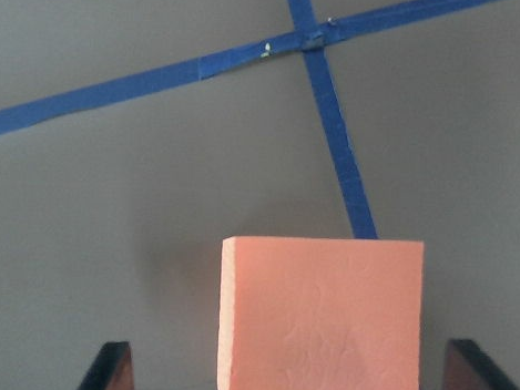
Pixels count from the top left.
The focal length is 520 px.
- what depth is the orange block at
Answer in a sentence.
- The orange block sits about 16.1 centimetres away.
- For the gripper to line up with the orange block, what vertical move in the end effector's frame is needed? Answer in a sentence.
- Shift 0.4 centimetres up to line up.
- is the orange block on the gripper's right side
- Yes
